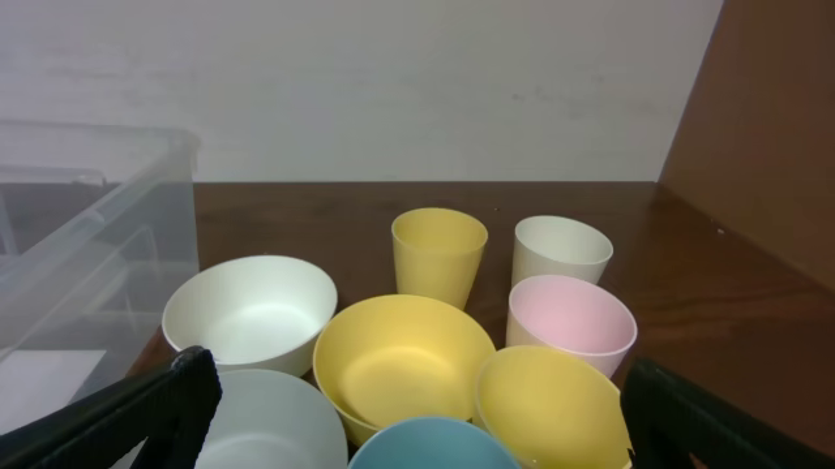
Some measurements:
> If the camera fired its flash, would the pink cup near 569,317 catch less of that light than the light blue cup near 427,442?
Yes
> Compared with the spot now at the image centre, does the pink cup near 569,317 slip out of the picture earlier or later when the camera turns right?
Later
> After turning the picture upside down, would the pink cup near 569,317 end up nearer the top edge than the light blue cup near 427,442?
No
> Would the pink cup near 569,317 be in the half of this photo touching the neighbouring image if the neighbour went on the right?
Yes
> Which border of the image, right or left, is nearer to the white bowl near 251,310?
Left
